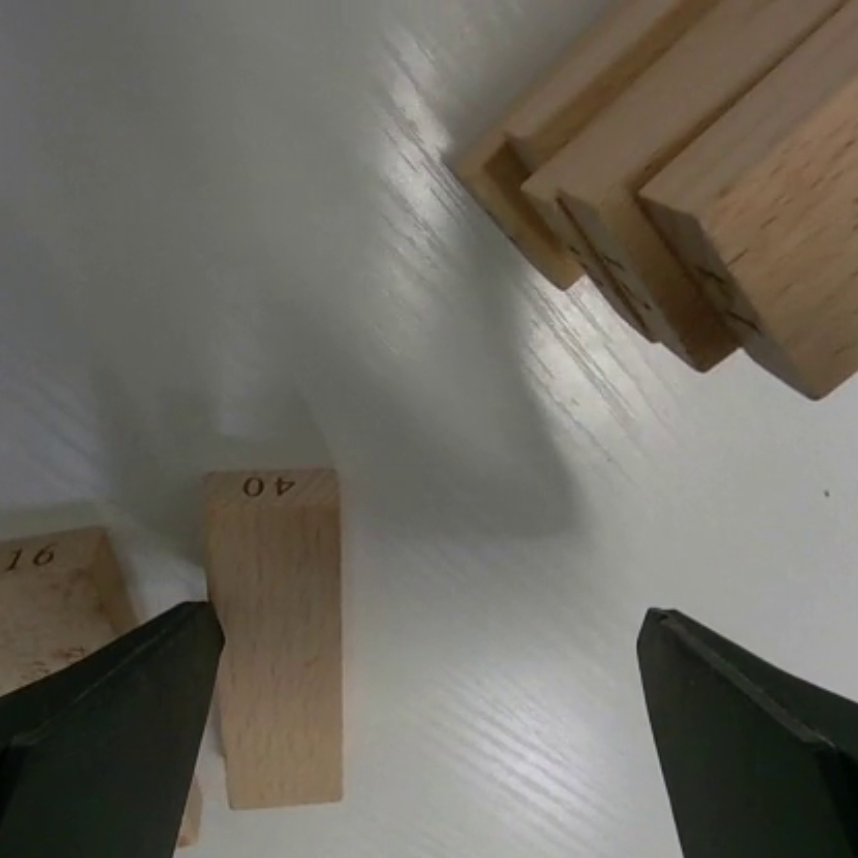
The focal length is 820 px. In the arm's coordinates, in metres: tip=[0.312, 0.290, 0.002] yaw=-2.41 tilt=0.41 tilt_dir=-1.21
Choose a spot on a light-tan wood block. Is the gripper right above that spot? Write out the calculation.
Light-tan wood block: at (635, 29)
Going straight down, the gripper lands at: (406, 568)
Gap right in the picture ≈ 0.028 m
Gap up in the picture ≈ 0.094 m
Picture right, in the arm's axes = (cos(yaw), sin(yaw)) = (cos(-2.41), sin(-2.41)) = (-0.744, -0.668)
Picture up, in the arm's axes = (-sin(yaw), cos(yaw)) = (0.668, -0.744)
Move = gap right × picture right + gap up × picture up = 0.028 × (-0.744, -0.668) + 0.094 × (0.668, -0.744) = (0.042, -0.089) m
Goal = tip + move = (0.312, 0.290) + (0.042, -0.089) = (0.354, 0.201) m
Distance to move = √(0.042² + (-0.089)²) = 0.098 m
Lined up (within 0.02 m)? 0.098 ≥ 0.02, so no
